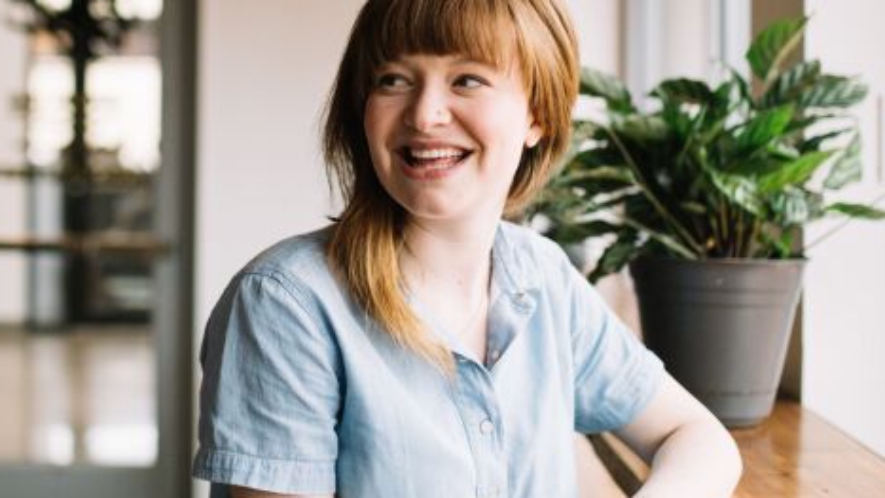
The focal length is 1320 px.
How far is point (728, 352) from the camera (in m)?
1.653
